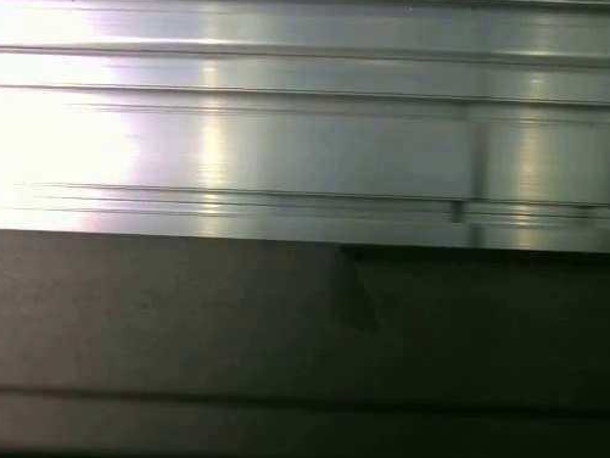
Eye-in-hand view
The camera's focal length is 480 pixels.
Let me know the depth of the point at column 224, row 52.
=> roughly 20.4 centimetres
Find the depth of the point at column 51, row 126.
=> roughly 22.5 centimetres
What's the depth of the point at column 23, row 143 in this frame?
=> roughly 22.9 centimetres
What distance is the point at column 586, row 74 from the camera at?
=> roughly 19.7 centimetres
